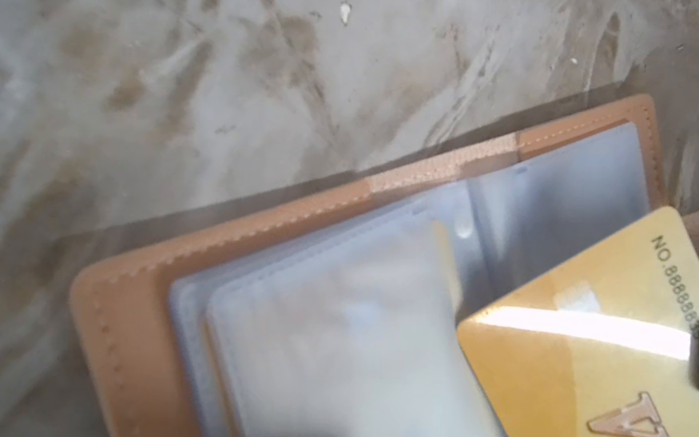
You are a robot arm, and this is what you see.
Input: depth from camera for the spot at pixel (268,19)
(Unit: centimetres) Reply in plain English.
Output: I'd say 10.4 centimetres.
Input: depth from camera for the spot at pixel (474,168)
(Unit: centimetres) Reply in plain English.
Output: I'd say 12.6 centimetres.
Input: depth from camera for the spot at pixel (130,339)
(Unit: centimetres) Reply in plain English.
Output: I'd say 8.9 centimetres.
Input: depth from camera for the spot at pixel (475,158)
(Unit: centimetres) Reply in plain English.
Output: I'd say 12.6 centimetres.
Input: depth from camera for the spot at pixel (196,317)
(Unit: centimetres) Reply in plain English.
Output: I'd say 9.2 centimetres.
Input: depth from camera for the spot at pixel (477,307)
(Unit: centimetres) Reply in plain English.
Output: I'd say 12.3 centimetres.
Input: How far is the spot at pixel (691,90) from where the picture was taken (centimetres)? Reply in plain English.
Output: 18.3 centimetres.
